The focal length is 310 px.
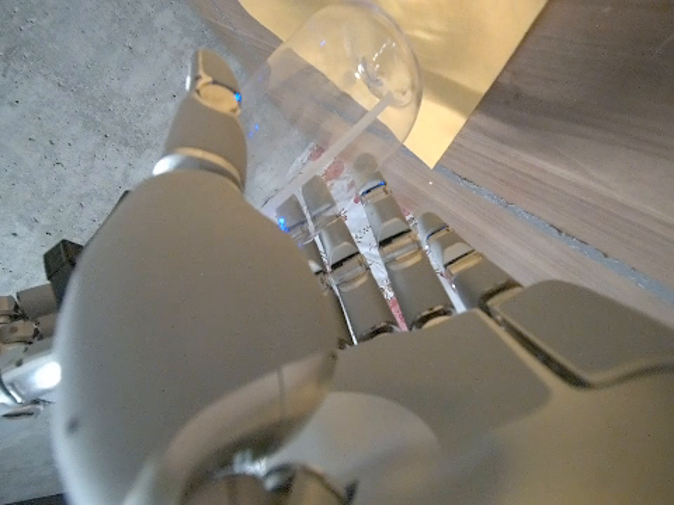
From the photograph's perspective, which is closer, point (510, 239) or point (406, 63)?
point (406, 63)

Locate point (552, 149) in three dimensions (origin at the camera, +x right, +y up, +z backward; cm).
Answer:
(11.2, 4.9, -17.2)

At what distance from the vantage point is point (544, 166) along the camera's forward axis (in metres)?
0.189

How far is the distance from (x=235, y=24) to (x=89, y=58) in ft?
1.148

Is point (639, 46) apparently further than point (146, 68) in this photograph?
No

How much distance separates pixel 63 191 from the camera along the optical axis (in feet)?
2.161

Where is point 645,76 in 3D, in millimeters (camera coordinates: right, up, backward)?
(101, 53, -111)

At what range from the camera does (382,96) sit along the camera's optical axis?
132 mm

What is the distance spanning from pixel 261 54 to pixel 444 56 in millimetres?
395

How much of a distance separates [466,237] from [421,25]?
0.332 meters

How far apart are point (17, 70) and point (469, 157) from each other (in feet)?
2.493

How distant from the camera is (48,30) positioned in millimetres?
527

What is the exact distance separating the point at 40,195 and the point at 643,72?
0.909 meters

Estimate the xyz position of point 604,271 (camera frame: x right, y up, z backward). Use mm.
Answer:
(191, -13, -236)

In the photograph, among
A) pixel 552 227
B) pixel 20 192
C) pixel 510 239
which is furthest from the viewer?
pixel 20 192

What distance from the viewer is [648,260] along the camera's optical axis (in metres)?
0.188

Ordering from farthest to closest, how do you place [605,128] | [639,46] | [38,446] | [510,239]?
[38,446] > [510,239] > [605,128] > [639,46]

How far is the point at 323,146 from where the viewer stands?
0.129 meters

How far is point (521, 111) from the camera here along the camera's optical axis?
0.166 metres

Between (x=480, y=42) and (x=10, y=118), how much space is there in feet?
2.627

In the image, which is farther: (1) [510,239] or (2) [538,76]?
(1) [510,239]

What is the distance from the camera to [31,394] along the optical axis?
6.25 inches

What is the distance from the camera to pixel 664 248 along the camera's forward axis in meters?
0.170
